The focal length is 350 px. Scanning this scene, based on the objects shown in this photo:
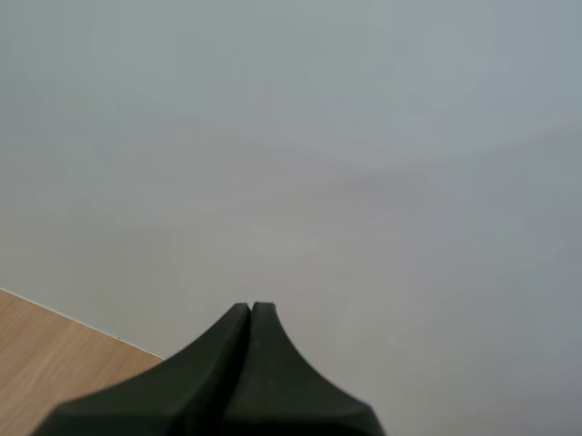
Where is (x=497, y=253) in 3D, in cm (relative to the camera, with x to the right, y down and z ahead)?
(13.2, 2.1, 22.5)

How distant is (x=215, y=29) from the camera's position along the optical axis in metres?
0.19

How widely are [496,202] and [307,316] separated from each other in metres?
0.18

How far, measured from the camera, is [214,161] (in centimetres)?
24.2

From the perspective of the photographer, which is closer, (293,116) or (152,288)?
(293,116)

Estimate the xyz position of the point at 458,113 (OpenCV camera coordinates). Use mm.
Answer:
(87, -57, 184)

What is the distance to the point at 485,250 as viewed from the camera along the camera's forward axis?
0.23 m

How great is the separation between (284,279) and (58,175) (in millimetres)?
207

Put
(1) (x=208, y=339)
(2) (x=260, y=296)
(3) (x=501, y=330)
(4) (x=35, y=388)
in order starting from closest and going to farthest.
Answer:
(1) (x=208, y=339)
(3) (x=501, y=330)
(2) (x=260, y=296)
(4) (x=35, y=388)

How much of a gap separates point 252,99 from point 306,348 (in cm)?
23.8

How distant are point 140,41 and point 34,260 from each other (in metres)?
0.30

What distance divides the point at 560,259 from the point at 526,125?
9.3 centimetres

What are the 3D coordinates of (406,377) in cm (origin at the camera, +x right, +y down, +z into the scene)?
(10.4, 14.4, 32.4)

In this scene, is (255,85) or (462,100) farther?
(255,85)

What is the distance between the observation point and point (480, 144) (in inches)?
7.50

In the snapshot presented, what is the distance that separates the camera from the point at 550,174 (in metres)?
0.19

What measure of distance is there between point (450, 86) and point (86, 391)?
0.45 metres

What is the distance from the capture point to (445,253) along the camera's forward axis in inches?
9.28

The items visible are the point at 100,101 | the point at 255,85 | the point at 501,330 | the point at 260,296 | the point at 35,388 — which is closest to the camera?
the point at 255,85

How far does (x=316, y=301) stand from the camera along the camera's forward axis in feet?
0.97

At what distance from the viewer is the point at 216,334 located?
91 mm

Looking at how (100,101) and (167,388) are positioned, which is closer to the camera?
(167,388)

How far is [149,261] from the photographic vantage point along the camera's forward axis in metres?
0.33
